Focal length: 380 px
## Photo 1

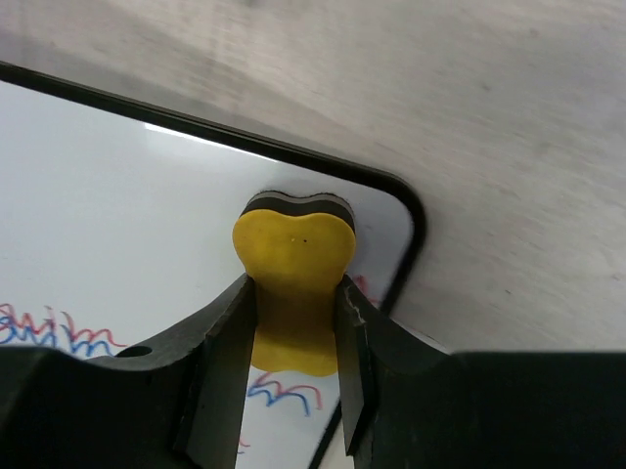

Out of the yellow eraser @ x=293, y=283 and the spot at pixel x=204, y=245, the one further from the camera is the spot at pixel x=204, y=245.
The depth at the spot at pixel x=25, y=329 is 20 centimeters.
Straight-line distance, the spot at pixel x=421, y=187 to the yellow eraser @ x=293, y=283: 6 centimeters.
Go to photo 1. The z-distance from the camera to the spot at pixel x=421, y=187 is 14 centimeters.
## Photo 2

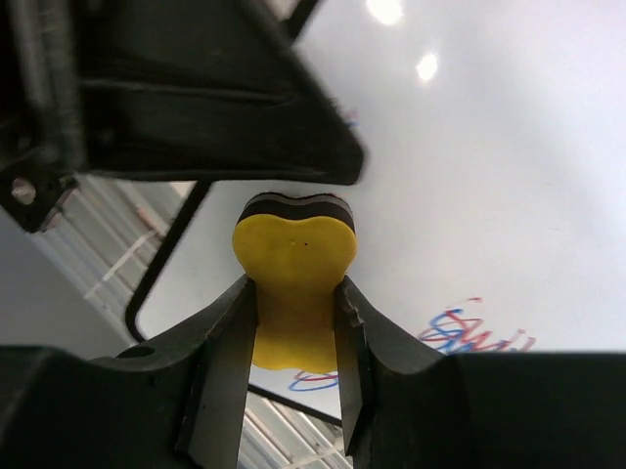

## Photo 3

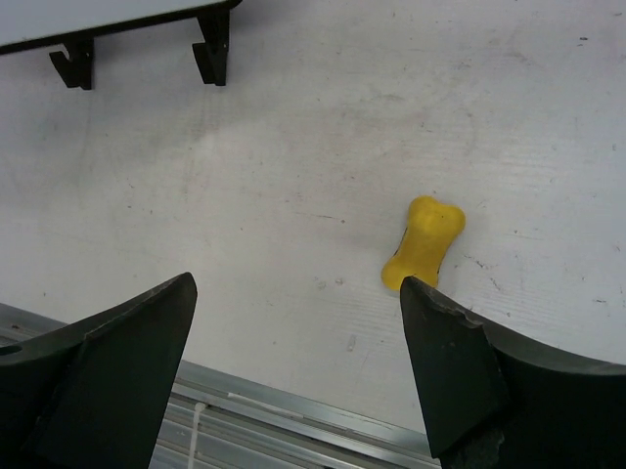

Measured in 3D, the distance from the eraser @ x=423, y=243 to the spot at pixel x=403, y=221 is 3 centimeters.
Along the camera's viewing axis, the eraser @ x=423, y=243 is 27 centimeters out.
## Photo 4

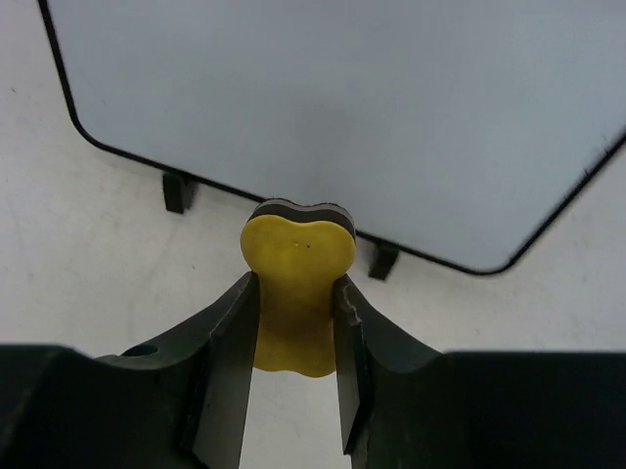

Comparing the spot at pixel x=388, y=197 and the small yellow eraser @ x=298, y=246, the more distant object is the spot at pixel x=388, y=197.
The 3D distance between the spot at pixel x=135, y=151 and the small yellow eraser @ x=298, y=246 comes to 18 centimeters.
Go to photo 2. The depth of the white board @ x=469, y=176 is 14 centimeters.
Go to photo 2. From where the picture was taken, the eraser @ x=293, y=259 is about 12 centimeters away.
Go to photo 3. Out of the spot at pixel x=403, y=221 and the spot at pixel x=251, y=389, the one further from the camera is the spot at pixel x=251, y=389.
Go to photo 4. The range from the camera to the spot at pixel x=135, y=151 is 26 centimeters.
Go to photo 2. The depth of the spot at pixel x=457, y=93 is 12 centimeters.
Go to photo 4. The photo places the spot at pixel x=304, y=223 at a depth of 13 centimeters.
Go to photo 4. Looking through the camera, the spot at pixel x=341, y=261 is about 13 centimeters away.
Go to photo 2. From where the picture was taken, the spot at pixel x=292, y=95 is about 11 centimeters away.
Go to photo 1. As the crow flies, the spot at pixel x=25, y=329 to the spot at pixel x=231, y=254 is 13 centimeters.
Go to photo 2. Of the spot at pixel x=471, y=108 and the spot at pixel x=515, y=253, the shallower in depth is the spot at pixel x=471, y=108.
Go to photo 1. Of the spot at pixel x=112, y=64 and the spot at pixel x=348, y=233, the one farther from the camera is the spot at pixel x=112, y=64.
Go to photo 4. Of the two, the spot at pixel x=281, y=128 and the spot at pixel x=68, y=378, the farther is the spot at pixel x=281, y=128.
